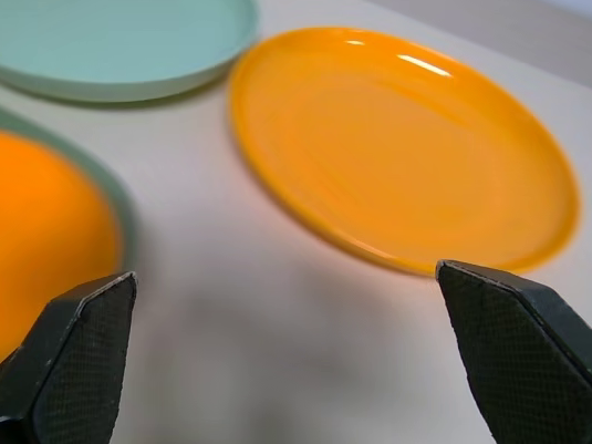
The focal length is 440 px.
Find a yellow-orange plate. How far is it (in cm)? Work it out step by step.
Location: (398, 153)
Opposite edges: (232, 85), (573, 226)
Size in pixels = √((573 − 232)² + (226 − 85)²) = 369 px
Actual size ≈ 19.8 cm
Depth = focal length × actual size ÷ size in pixels = 440 × 19.8 ÷ 369 = 23.6 cm
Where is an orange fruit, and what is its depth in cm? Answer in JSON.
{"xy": [4, 227], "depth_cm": 11.1}
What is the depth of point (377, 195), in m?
0.229
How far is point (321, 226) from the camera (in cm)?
19.7
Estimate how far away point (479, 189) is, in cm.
25.0
